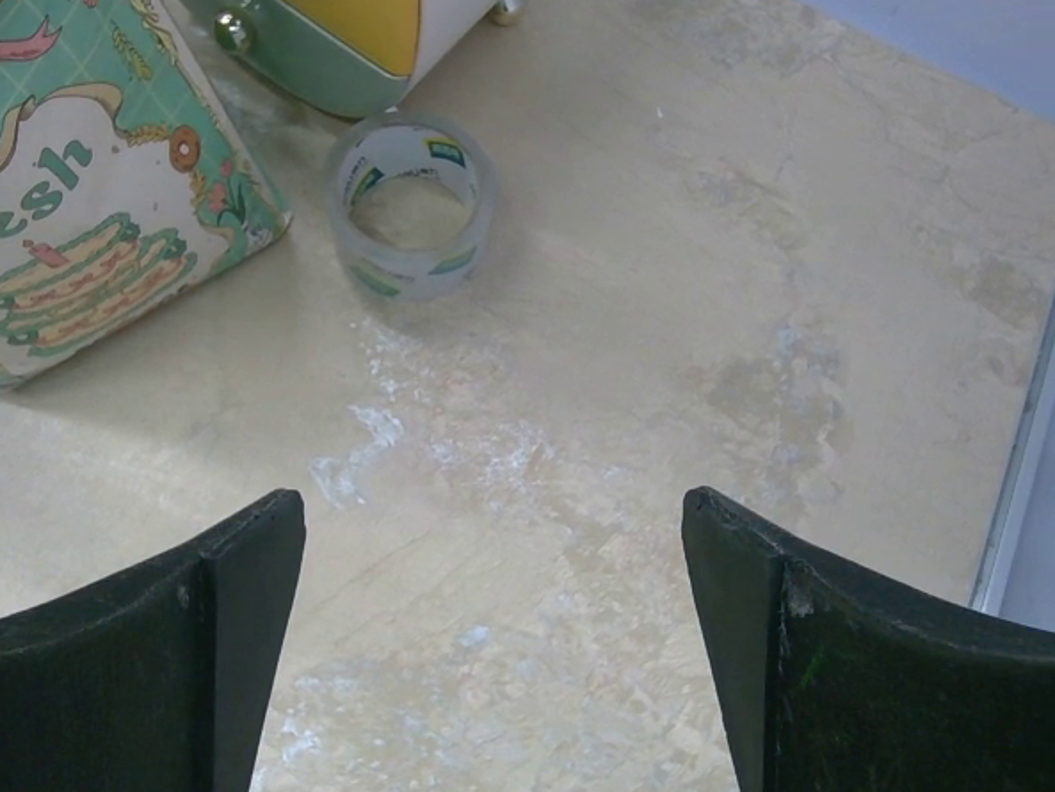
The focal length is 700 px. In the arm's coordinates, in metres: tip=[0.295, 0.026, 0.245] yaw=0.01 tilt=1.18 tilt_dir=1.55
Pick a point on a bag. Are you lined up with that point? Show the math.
Bag: at (88, 178)
Spot straight below the gripper: (458, 580)
Gap right in the picture ≈ -0.148 m
Gap up in the picture ≈ 0.138 m
Picture right, in the arm's axes = (cos(yaw), sin(yaw)) = (cos(0.01), sin(0.01)) = (1.000, 0.010)
Picture up, in the arm's axes = (-sin(yaw), cos(yaw)) = (-0.010, 1.000)
Move = gap right × picture right + gap up × picture up = -0.148 × (1.000, 0.010) + 0.138 × (-0.010, 1.000) = (-0.149, 0.137) m
New position = tip + move = (0.295, 0.026) + (-0.149, 0.137) = (0.146, 0.163) m
Length of the move = √((-0.149)² + 0.137²) = 0.202 m
Lined up (within 0.02 m)? 0.202 ≥ 0.02, so no
